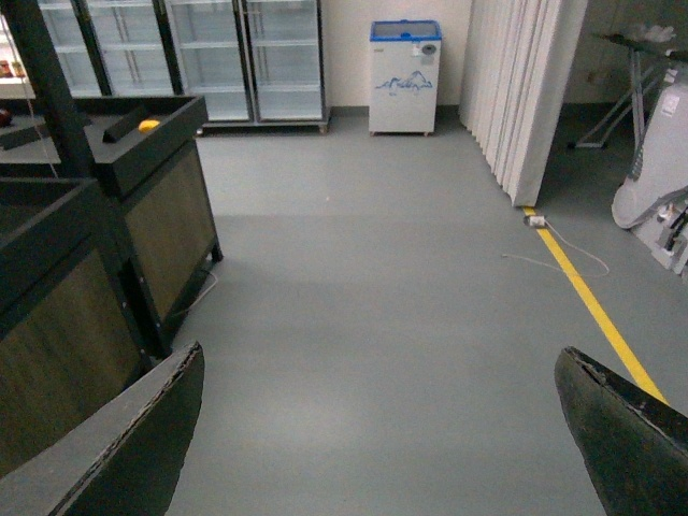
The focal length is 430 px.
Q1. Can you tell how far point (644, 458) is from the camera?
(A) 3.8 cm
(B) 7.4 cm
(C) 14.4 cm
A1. B

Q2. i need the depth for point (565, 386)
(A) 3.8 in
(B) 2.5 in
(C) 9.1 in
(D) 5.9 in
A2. A

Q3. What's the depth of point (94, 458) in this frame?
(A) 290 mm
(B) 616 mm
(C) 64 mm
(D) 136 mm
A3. C

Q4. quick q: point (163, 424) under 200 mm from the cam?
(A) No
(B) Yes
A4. B

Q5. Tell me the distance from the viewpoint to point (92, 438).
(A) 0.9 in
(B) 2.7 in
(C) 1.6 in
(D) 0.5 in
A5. B

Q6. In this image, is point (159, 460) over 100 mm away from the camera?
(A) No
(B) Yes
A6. A

